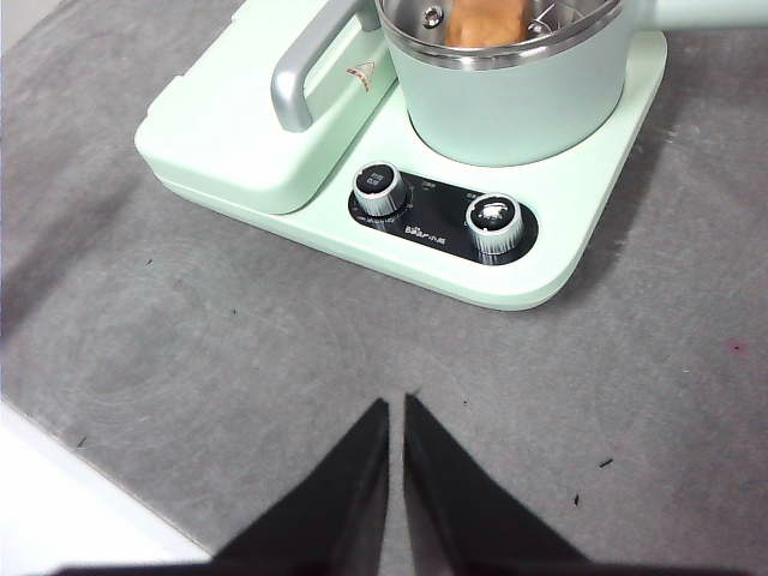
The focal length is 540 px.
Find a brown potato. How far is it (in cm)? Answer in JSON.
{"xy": [481, 23], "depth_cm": 32.6}
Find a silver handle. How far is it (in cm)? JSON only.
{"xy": [289, 77], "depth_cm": 36.2}
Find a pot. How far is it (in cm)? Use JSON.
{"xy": [513, 105], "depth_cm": 32.1}
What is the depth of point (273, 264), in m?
0.445
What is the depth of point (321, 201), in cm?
38.9
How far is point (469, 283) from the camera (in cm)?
33.1
